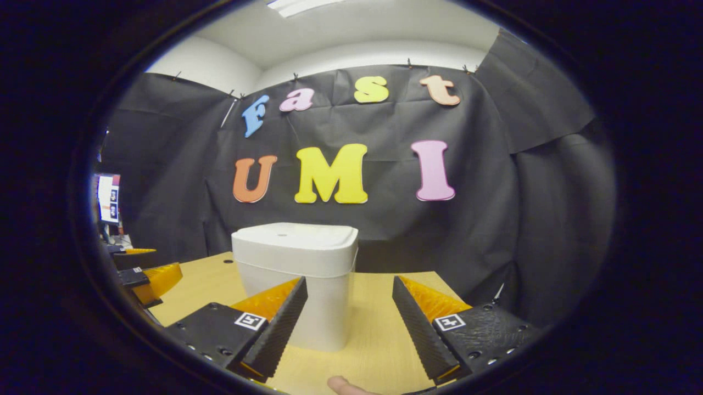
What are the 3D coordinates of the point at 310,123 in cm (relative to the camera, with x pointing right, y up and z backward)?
(-23.8, 49.5, -85.1)

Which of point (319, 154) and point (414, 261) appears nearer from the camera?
point (414, 261)

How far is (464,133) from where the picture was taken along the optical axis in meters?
0.652

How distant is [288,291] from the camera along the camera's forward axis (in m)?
0.115

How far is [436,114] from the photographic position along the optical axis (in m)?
0.708

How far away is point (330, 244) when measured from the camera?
0.225 m

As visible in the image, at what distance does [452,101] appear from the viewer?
66.9 cm

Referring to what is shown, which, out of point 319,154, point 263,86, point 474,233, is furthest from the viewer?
point 263,86

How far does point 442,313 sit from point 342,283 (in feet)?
0.571

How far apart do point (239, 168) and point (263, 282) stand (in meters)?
0.974

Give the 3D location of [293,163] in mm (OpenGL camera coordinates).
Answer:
(-314, 237, -854)

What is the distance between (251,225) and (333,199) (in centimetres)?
50.4

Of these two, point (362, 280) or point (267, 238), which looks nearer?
point (267, 238)

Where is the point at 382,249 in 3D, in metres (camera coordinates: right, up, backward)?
(0.130, -0.236, -0.750)

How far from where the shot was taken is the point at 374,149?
2.564ft

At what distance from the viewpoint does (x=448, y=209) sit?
2.238ft

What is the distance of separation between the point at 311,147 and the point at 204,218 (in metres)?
0.919

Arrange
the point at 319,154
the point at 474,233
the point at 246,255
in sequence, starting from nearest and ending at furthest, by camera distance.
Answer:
the point at 246,255 < the point at 474,233 < the point at 319,154

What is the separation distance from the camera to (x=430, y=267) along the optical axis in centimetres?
71.6

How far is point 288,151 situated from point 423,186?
2.329ft

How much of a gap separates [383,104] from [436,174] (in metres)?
0.510

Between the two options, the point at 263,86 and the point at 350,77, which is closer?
the point at 350,77

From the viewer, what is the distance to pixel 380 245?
74.8 centimetres
